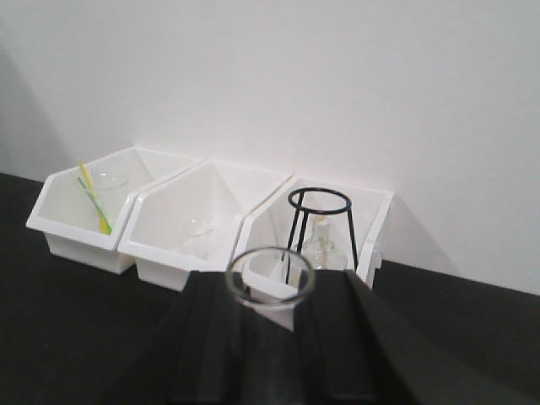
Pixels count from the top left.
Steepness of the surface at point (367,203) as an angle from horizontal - 75°
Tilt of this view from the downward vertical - 67°
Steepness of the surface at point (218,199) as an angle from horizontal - 85°
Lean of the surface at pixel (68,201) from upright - 16°
